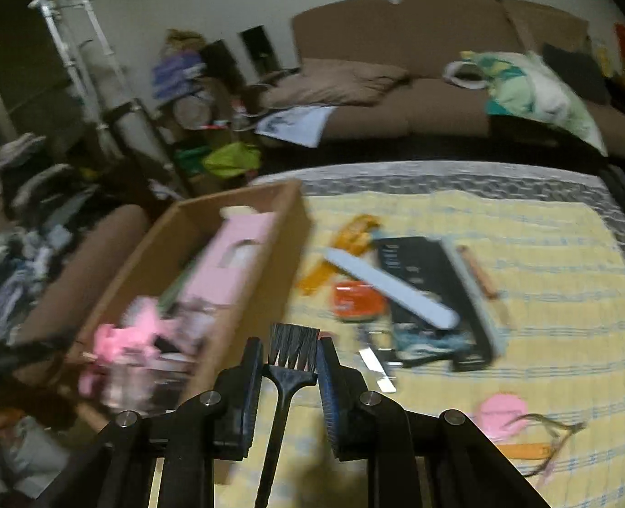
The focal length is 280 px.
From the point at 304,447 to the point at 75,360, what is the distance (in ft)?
0.957

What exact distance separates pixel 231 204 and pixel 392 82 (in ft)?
3.200

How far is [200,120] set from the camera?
1.433 metres

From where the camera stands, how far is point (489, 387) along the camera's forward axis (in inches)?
7.68

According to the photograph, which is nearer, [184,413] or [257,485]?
[184,413]

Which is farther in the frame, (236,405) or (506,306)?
(506,306)

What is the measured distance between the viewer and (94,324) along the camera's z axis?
0.274m

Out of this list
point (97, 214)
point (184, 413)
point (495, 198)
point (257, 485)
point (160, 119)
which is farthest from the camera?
point (160, 119)

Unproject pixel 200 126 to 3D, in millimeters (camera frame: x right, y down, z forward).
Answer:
(-642, -770, 1450)

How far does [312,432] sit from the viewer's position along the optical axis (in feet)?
0.696

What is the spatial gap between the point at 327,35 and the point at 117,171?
1.250 metres

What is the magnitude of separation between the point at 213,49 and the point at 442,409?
1.950 metres

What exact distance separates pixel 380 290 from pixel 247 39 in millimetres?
1779

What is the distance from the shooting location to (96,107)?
77.1 cm

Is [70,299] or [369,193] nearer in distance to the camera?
[369,193]

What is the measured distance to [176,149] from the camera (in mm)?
1608

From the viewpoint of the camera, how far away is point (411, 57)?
109.1 cm

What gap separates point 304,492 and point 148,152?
173.1 centimetres

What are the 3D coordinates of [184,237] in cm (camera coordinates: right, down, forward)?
(-21.9, -3.1, 44.8)

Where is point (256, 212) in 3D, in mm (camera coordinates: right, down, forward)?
(-86, -65, 422)

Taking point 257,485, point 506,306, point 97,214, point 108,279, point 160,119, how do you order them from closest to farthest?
point 257,485, point 506,306, point 108,279, point 97,214, point 160,119

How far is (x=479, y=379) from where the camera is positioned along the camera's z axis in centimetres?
20.5

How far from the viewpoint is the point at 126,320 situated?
319mm
